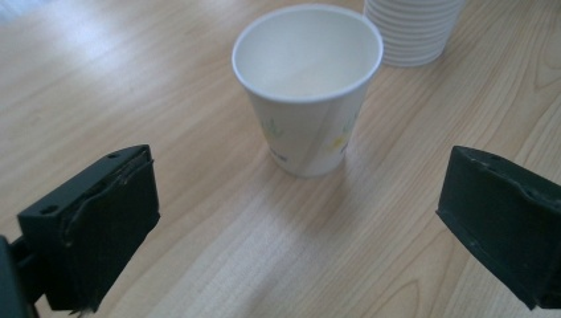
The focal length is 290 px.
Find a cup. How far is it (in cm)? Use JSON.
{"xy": [308, 85], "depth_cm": 18.7}
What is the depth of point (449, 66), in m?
0.235
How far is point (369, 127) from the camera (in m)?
0.208
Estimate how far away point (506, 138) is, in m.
0.192
